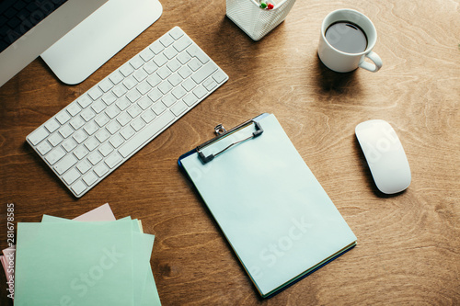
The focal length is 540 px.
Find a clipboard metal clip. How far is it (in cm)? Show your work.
Position in the image: (224, 133)
Endpoints: (198, 154), (259, 123)
Apparent size = sqrt((259 - 198)**2 + (154 - 123)**2) = 68 px
Real size ~ 10.1 cm
Distance from the camera = focal length * real size / apparent size = 540 * 10.1 / 68 = 80.2 cm
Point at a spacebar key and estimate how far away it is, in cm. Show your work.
Position in the image: (145, 134)
Endpoints: (120, 153), (172, 114)
Apparent size = sqrt((172 - 120)**2 + (153 - 114)**2) = 65 px
Real size ~ 9.3 cm
Distance from the camera = focal length * real size / apparent size = 540 * 9.3 / 65 = 77.3 cm
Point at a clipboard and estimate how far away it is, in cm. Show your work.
Position in the image: (267, 203)
Endpoints: (215, 128), (315, 269)
Apparent size = sqrt((315 - 215)**2 + (269 - 128)**2) = 173 px
Real size ~ 24.1 cm
Distance from the camera = focal length * real size / apparent size = 540 * 24.1 / 173 = 75.2 cm
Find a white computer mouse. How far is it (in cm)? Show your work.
Position in the image: (384, 155)
Endpoints: (368, 120), (400, 191)
Apparent size = sqrt((400 - 368)**2 + (191 - 120)**2) = 78 px
Real size ~ 11.0 cm
Distance from the camera = focal length * real size / apparent size = 540 * 11.0 / 78 = 76.2 cm
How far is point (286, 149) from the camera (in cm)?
77.4
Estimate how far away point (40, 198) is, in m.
0.75
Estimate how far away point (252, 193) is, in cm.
75.1
